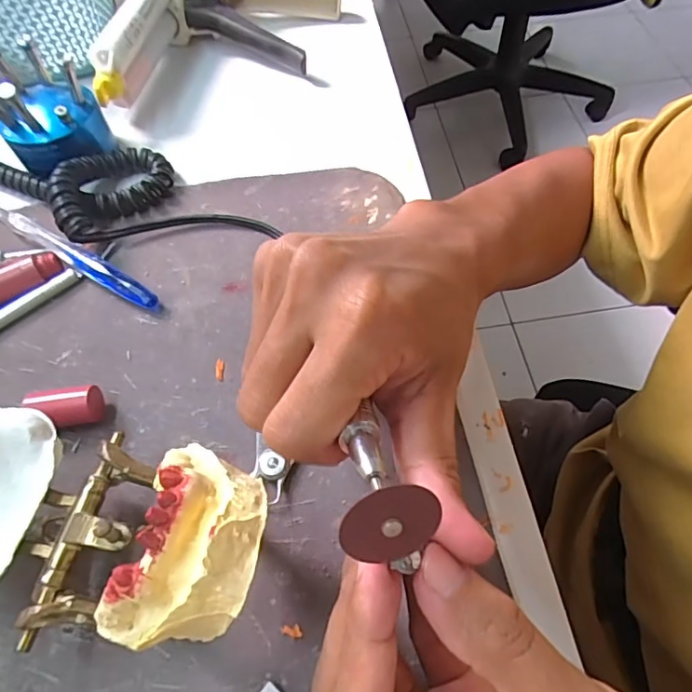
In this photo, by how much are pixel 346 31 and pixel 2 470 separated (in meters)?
0.400

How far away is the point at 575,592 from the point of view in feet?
1.321

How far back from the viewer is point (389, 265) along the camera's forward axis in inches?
6.72

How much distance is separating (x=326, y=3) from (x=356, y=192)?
20.5cm

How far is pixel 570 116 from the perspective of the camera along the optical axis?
147.4 centimetres

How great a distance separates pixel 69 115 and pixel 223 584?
0.290 metres

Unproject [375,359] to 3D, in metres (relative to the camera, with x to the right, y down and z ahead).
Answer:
(0.009, 0.004, 0.153)

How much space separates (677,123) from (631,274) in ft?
0.307

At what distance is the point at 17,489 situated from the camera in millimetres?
205

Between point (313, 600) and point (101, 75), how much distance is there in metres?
0.331

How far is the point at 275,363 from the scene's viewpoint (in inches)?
6.53

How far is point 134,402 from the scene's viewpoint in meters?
0.259

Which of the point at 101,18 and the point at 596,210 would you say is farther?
the point at 101,18

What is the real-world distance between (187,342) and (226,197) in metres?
0.103

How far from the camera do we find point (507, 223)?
25.3 cm

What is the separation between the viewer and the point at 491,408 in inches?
9.84

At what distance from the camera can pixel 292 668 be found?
0.658 feet

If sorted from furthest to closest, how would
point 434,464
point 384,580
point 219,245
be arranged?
point 219,245, point 434,464, point 384,580

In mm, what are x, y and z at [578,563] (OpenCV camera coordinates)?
(182, 169, 409)

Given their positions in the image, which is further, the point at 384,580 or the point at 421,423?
the point at 421,423

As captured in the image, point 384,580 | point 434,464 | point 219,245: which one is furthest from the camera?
point 219,245

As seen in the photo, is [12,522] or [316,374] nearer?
[316,374]

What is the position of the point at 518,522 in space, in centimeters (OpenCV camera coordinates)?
(7.4, 7.5, 22.5)
